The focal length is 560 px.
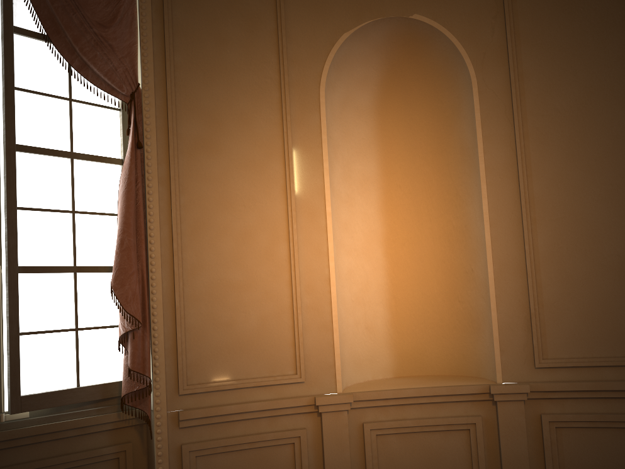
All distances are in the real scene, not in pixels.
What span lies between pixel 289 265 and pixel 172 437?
44.3 inches

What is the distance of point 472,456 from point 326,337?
42.7 inches

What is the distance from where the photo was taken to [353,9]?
11.4ft

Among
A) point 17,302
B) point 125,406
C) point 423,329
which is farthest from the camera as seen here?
point 423,329

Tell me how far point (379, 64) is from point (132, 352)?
7.85ft

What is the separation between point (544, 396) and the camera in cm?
307

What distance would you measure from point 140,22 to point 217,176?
0.94 meters

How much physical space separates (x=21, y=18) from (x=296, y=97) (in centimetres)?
150

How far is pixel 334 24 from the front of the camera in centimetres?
347

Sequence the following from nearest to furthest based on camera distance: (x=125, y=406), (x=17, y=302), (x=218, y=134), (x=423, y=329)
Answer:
(x=17, y=302), (x=125, y=406), (x=218, y=134), (x=423, y=329)

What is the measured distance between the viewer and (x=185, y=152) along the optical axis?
126 inches

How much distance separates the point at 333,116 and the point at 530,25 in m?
1.30

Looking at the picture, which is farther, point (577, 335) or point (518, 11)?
point (518, 11)

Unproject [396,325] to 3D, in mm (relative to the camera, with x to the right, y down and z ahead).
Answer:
(561, 608, 3700)

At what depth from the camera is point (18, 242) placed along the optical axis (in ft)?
9.46

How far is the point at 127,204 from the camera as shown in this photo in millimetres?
2977

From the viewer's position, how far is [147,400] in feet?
9.80

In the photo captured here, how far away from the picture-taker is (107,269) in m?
3.17

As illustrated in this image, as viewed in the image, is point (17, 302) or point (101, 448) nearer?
point (17, 302)

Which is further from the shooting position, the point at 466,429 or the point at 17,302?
the point at 466,429

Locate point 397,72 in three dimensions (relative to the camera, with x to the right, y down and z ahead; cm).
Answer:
(58, -110, 380)

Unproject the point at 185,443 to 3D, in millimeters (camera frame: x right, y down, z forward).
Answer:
(-685, 1126, 3000)

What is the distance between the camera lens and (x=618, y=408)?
117 inches
